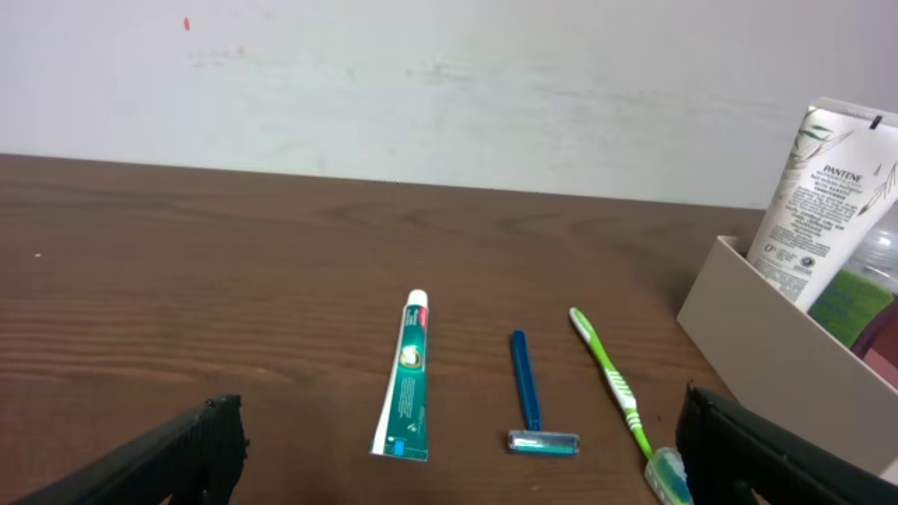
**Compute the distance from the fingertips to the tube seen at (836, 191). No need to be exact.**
It measures 33 cm.

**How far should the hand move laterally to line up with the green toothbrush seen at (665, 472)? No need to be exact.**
It comes to 13 cm right.

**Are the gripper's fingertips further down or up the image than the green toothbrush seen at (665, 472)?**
The gripper's fingertips are further up in the image.

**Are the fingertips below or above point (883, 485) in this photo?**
In the photo, the fingertips are above point (883, 485).

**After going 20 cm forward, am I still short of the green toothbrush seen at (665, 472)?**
Nope.

